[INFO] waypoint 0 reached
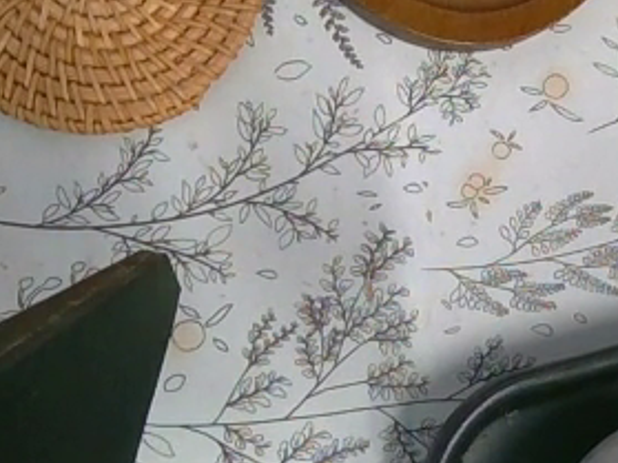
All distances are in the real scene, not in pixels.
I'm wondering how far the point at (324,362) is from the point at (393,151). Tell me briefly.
Somewhere around 6.5 centimeters.
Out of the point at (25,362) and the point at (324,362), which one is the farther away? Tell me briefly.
I think the point at (324,362).
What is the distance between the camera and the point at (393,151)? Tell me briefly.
That's 25.9 centimeters.
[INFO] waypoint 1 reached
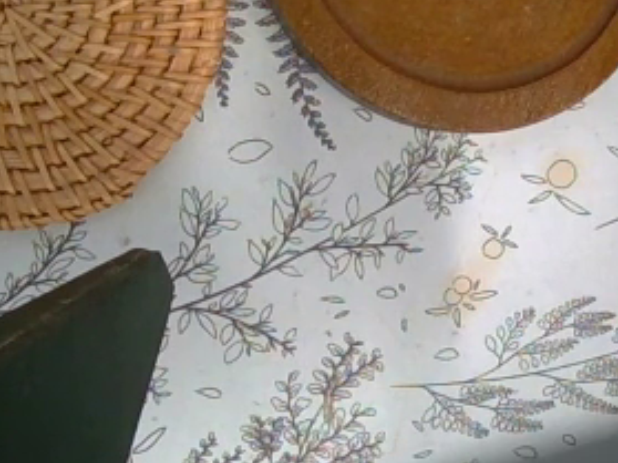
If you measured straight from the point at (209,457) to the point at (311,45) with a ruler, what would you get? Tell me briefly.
Roughly 10.4 centimeters.
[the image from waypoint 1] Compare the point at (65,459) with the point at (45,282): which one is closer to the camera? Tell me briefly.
the point at (65,459)
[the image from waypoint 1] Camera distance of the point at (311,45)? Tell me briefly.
Roughly 20.2 centimeters from the viewpoint.
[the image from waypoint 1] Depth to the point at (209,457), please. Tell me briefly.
It's 22.3 centimeters away.
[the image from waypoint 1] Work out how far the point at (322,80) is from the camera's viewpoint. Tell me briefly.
21.4 centimeters or so.
